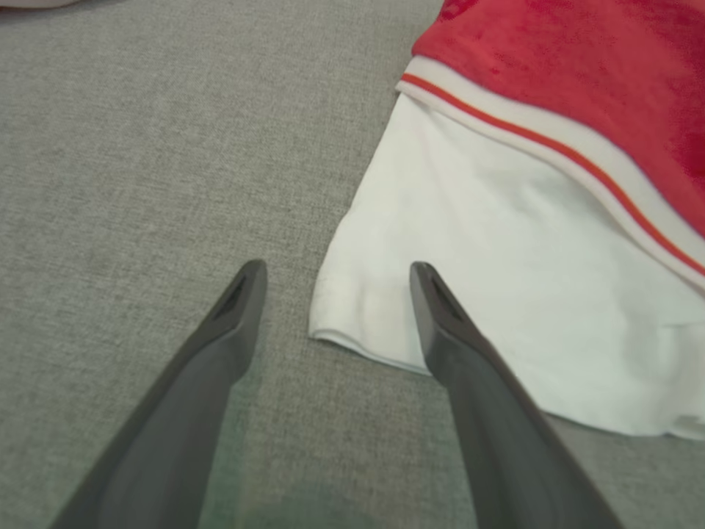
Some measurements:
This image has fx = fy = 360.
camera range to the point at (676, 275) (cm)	13
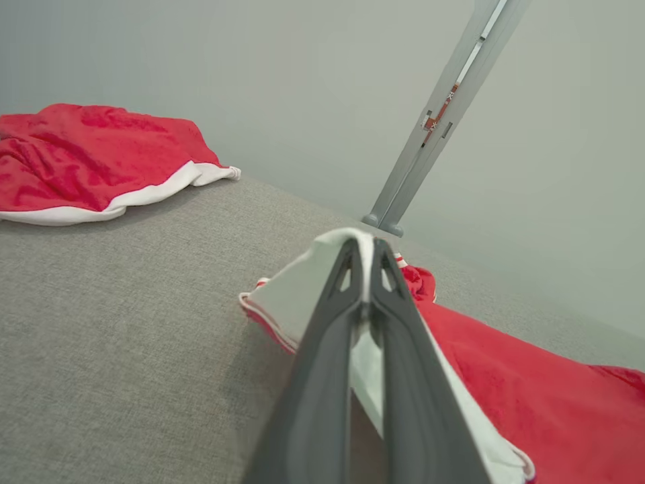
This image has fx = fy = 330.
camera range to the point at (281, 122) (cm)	69
